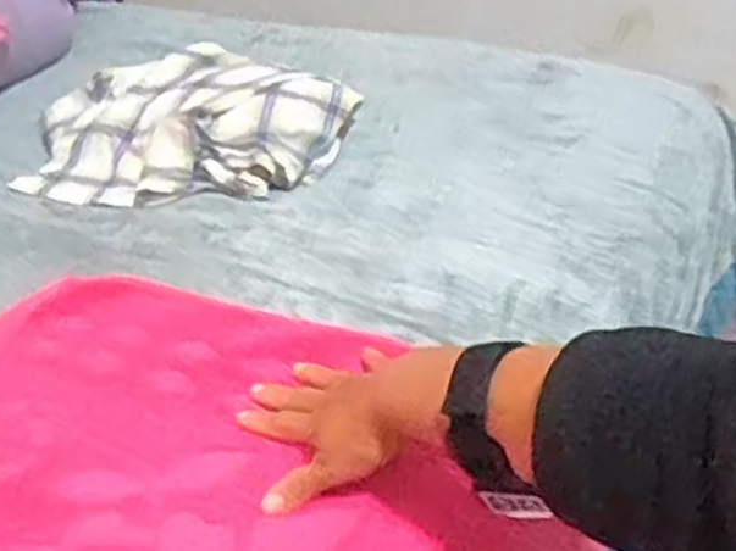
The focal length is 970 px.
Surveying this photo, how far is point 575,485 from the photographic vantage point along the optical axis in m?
0.397

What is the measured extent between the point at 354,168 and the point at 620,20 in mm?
905

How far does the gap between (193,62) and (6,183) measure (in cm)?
21.3

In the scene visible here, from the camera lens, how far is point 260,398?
64.9 centimetres

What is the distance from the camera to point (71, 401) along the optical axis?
658 millimetres

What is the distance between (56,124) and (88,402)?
0.407 meters

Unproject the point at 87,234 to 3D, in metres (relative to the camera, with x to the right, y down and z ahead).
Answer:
(-0.237, -0.034, 0.817)

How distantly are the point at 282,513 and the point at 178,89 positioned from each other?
49.1 centimetres

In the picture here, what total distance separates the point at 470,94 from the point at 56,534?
572 mm

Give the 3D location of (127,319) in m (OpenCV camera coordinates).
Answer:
(-0.179, 0.033, 0.720)

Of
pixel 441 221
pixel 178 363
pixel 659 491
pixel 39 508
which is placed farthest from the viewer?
pixel 441 221

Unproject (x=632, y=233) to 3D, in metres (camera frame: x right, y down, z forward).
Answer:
(0.208, -0.033, 0.766)

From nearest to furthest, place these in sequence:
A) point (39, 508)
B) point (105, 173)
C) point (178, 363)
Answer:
1. point (39, 508)
2. point (178, 363)
3. point (105, 173)

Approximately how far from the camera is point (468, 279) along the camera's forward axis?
717 millimetres

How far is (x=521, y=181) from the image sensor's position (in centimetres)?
82.0

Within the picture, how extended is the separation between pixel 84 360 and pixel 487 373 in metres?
0.340

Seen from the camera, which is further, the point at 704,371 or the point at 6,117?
the point at 6,117

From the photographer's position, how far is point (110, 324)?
717mm

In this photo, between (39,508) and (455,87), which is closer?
(39,508)

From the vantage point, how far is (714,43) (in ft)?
4.978

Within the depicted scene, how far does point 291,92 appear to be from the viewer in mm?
874

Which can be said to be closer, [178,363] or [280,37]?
[178,363]

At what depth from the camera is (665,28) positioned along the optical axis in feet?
5.123
